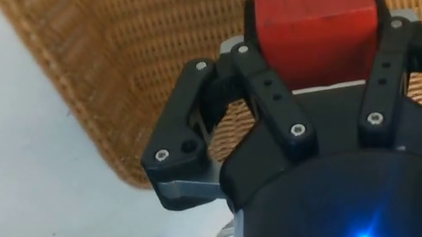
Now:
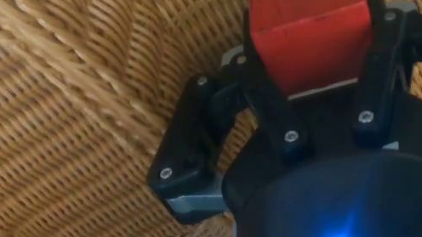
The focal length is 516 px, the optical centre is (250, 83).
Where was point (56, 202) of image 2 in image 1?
[175, 34]
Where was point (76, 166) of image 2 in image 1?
[209, 5]
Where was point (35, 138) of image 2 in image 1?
out of view
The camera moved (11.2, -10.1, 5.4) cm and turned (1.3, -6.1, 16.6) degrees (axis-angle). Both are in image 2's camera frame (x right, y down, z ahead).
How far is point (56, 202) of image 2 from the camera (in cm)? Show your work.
Same point in image 1: (175, 34)
Lens distortion: small
With the camera's turn undone = (175, 34) rotated by (-1.3, 6.1, -16.6) degrees = (221, 61)
Parallax in x = 221 − 56 = 165 px
Pixels from centre = 221 − 250 = -29 px
Depth = (focal length × move right − pixels from centre × move ahead) ÷ parallax = (516 × 11.2 − (-29) × 5.4) ÷ 165 = (5779.2 − (-156.6)) ÷ 165 = 5935.8 ÷ 165 = 36.0 cm
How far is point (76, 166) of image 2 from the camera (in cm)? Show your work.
Same point in image 1: (209, 5)
Lens distortion: small
With the camera's turn undone = (209, 5) rotated by (-1.3, 6.1, -16.6) degrees = (245, 24)
Parallax in x = 245 − 76 = 169 px
Pixels from centre = 245 − 250 = -5 px
Depth = (focal length × move right − pixels from centre × move ahead) ÷ parallax = (516 × 11.2 − (-5) × 5.4) ÷ 169 = (5779.2 − (-27)) ÷ 169 = 5806.2 ÷ 169 = 34.4 cm
